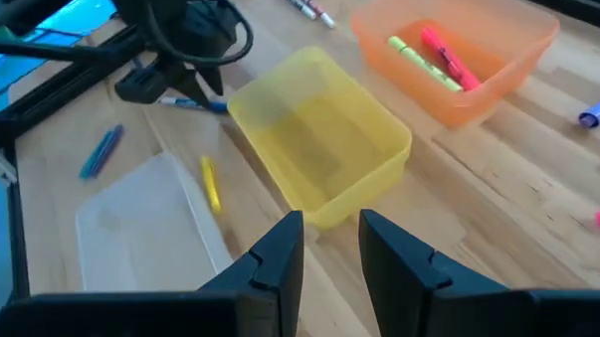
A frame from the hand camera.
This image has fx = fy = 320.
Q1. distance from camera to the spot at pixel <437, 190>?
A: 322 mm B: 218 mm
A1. A

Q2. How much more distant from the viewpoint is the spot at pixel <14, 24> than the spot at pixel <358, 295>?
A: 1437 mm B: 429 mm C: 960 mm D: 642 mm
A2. B

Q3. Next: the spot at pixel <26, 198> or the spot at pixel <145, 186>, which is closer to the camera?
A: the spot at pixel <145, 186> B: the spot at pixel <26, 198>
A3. A

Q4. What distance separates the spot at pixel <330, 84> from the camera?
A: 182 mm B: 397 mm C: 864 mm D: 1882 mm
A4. B

